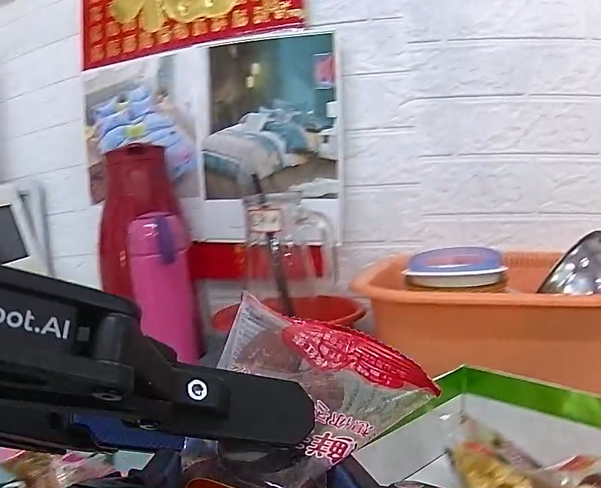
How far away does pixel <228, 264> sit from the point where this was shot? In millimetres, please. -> approx. 740 mm
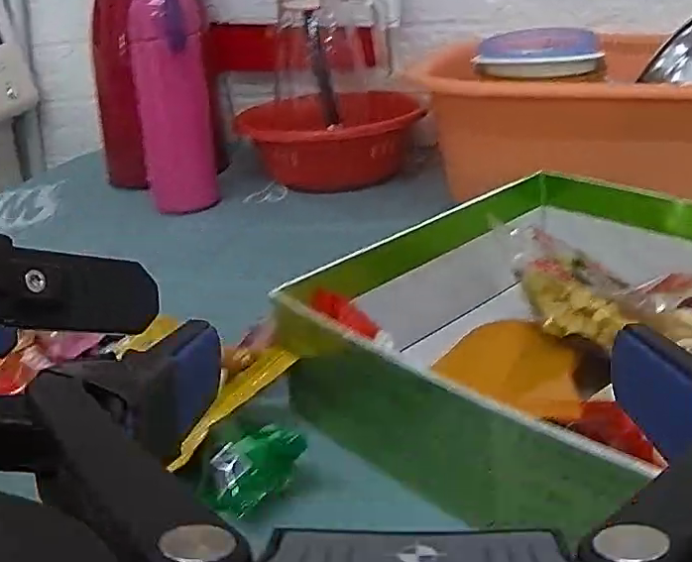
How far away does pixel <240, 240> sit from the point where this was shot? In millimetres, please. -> approx. 571 mm
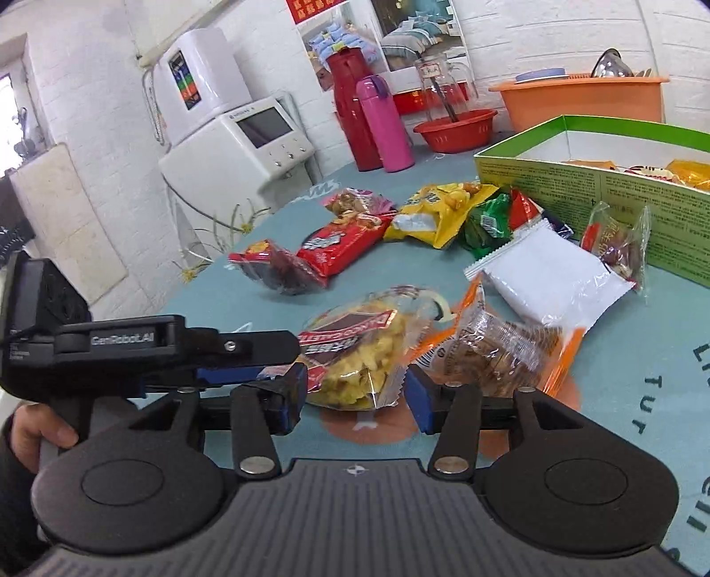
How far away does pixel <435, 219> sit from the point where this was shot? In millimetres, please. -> approx. 288 mm
